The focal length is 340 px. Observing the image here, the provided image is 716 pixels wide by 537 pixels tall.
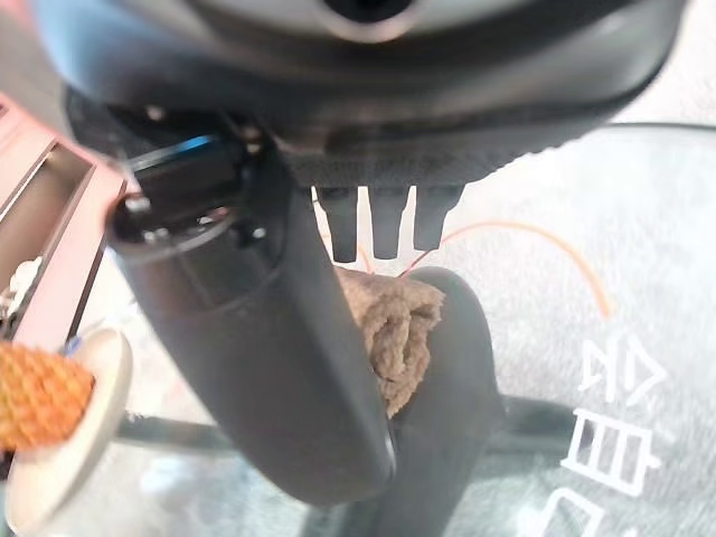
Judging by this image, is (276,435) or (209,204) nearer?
(209,204)

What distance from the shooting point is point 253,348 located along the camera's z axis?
0.070 m

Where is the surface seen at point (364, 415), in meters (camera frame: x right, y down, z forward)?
(0.002, 0.039, 0.098)

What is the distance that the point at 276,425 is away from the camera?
3.37 inches

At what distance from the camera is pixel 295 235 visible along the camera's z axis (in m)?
0.067

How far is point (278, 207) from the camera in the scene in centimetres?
6.2

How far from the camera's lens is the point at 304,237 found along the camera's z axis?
0.070 meters

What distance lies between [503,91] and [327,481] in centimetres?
10.7

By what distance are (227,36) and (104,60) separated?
17 mm

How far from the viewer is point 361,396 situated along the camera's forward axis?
96 millimetres

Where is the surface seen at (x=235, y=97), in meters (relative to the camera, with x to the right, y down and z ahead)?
(-0.018, -0.027, 0.049)

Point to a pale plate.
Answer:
[69, 469]

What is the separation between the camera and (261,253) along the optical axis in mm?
60

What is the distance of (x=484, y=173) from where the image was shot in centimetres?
6.6

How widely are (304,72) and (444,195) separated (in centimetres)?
5.8

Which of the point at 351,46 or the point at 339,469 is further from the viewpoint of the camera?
the point at 339,469

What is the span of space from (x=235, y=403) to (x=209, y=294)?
3.2 centimetres

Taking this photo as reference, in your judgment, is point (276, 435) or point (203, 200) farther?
point (276, 435)
